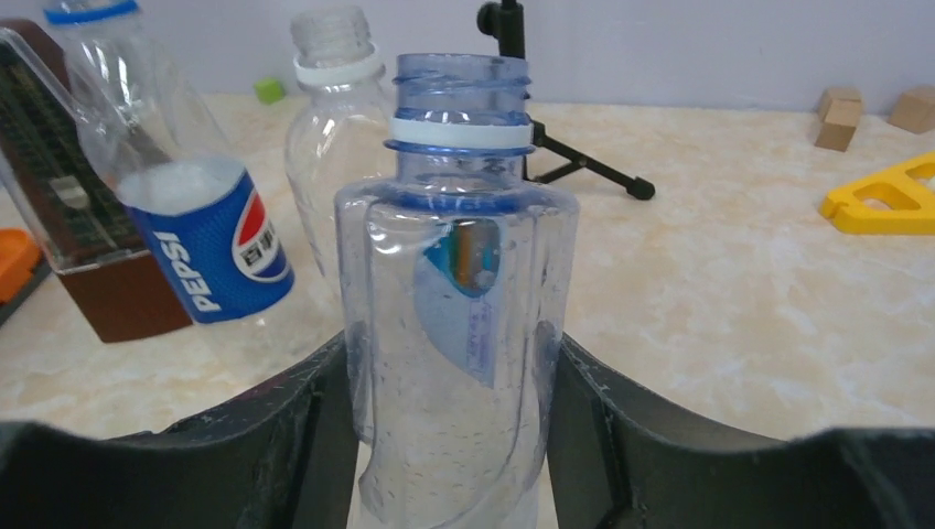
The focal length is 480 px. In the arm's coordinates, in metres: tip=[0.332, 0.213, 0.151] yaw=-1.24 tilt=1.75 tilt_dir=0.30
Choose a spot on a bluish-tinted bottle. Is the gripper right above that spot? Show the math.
Bluish-tinted bottle: at (455, 234)
Spot straight below the gripper: (491, 518)
Error right in the image ≈ 0.008 m (measured in the arm's xy plane; from this camera angle, the point appears left of the landing spot)
Error up in the image ≈ -0.031 m (measured in the arm's xy plane; from this camera angle, the point appears above the landing spot)
Image right, in the arm's axes = (cos(yaw), sin(yaw)) = (cos(-1.24), sin(-1.24)) = (0.325, -0.946)
Image up, in the arm's axes = (-sin(yaw), cos(yaw)) = (0.946, 0.325)
Move = error right × image right + error up × image up = 0.008 × (0.325, -0.946) + (-0.031) × (0.946, 0.325) = (-0.027, -0.018) m
Target = tip + move = (0.332, 0.213) + (-0.027, -0.018) = (0.305, 0.195) m
Length of the move = √((-0.027)² + (-0.018)²) = 0.032 m
Lined up (within 0.02 m)? 0.032 ≥ 0.02, so no
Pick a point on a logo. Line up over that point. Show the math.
Logo: at (261, 261)
Spot straight below the gripper: (491, 518)
Error right in the image ≈ -0.109 m
Error up in the image ≈ 0.096 m
Image right, in the arm's axes = (cos(yaw), sin(yaw)) = (cos(-1.24), sin(-1.24)) = (0.325, -0.946)
Image up, in the arm's axes = (-sin(yaw), cos(yaw)) = (0.946, 0.325)
Move = error right × image right + error up × image up = -0.109 × (0.325, -0.946) + 0.096 × (0.946, 0.325) = (0.055, 0.134) m
Target = tip + move = (0.332, 0.213) + (0.055, 0.134) = (0.387, 0.347) m
Length of the move = √(0.055² + 0.134²) = 0.145 m
Already lined up (within 0.02 m)? 0.145 ≥ 0.02, so no
